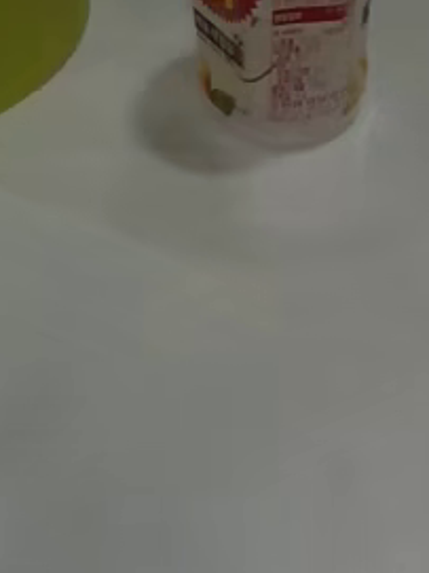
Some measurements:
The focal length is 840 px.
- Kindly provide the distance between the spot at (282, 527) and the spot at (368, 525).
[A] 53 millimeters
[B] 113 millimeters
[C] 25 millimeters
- C
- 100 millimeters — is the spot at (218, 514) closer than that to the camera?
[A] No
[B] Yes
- A
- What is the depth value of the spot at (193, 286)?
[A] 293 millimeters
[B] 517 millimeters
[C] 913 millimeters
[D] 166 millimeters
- A
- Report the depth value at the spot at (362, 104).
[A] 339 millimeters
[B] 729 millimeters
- A
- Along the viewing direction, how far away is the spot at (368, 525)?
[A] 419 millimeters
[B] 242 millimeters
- B
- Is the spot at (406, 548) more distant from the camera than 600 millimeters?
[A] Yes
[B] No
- B
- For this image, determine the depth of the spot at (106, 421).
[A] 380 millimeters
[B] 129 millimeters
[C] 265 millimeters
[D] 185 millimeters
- C
